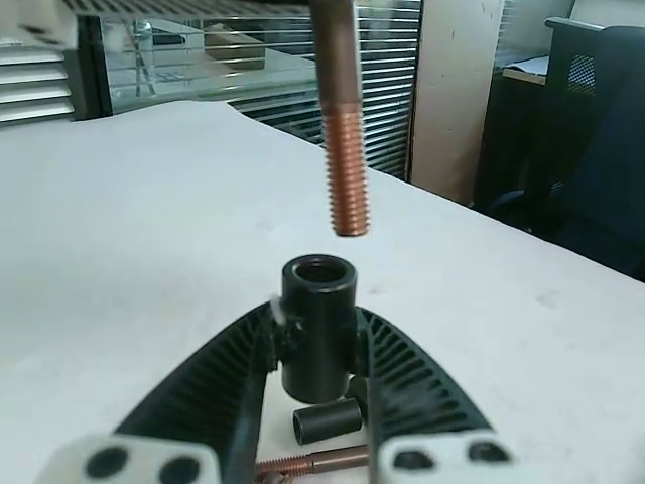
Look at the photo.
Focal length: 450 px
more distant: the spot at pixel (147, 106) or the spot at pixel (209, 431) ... spot at pixel (147, 106)
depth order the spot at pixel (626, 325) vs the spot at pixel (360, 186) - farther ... spot at pixel (626, 325)
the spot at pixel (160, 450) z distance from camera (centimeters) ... 7.5
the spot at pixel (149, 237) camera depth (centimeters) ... 39.1
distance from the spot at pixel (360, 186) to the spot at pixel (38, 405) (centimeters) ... 24.3
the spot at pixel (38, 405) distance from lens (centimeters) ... 24.3
